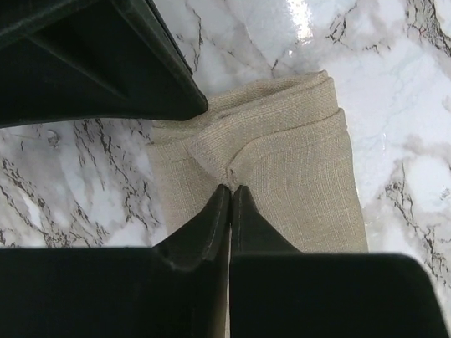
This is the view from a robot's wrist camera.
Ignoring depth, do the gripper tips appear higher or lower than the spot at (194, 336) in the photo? higher
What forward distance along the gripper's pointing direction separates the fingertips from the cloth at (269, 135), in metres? 0.026 m
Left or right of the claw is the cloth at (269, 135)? right
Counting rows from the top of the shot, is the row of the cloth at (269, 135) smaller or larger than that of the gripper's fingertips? smaller
